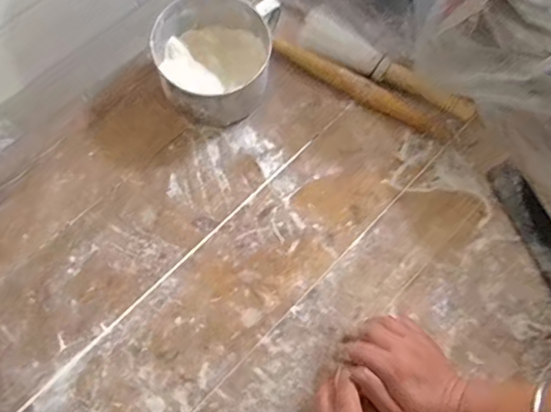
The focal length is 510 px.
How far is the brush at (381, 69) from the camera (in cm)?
69.3
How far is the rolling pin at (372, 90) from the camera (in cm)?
68.9
